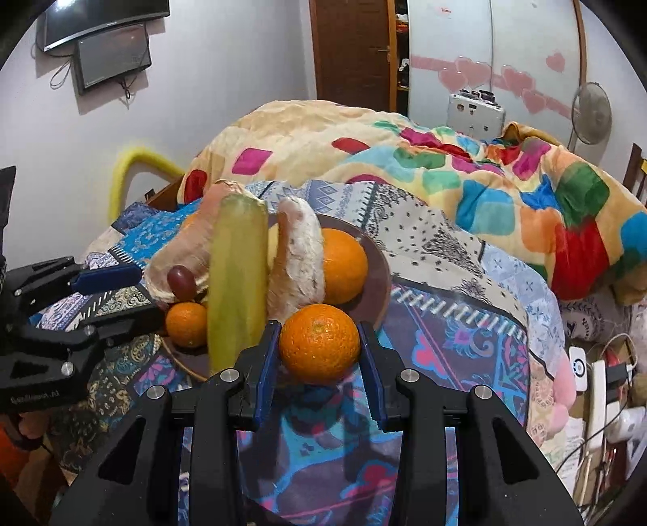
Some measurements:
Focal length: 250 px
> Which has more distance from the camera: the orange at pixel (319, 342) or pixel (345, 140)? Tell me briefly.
Pixel (345, 140), I'd say.
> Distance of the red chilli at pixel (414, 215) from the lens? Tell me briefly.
This photo doesn't show any red chilli.
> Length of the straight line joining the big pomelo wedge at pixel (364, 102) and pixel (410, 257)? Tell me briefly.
I don't see a big pomelo wedge.
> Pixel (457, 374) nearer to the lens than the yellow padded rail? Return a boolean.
true
